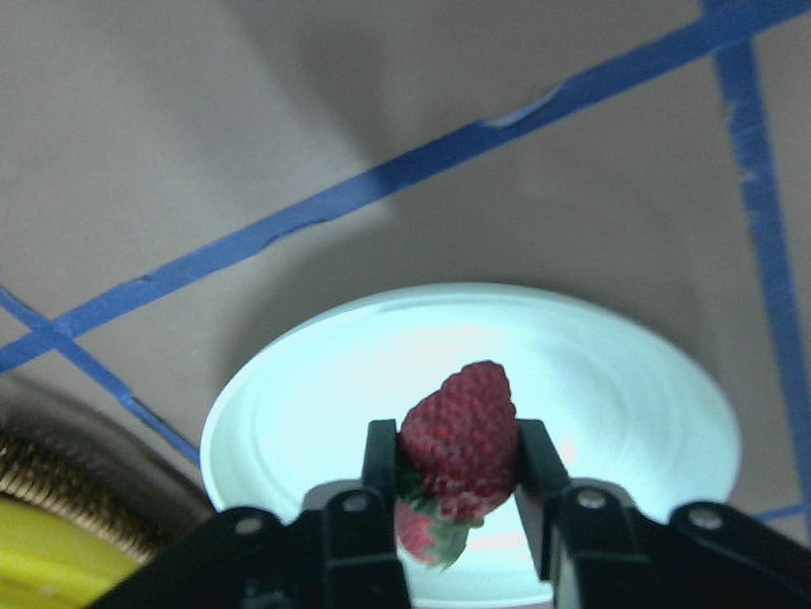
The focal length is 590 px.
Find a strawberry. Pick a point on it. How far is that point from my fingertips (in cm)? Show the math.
Where the fingertips would meet: pixel (457, 447), depth ~ 15.9 cm
Strawberry: pixel (460, 432), depth ~ 13.1 cm
Forward = object depth - fingertip depth = 13.1 - 15.9 = -2.8 cm
Right of the fingertips ~ -0.1 cm
Down from the fingertips ~ -1.0 cm
Distance = sqrt(forward**2 + right**2 + down**2) = sqrt((-2.8)**2 + (-0.1)**2 + (-1.0)**2) = 3.0 cm
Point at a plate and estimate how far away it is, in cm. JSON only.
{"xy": [638, 419], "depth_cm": 22.1}
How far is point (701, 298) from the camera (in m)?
0.196
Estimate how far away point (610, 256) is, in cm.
18.6
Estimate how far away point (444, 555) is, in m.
0.171
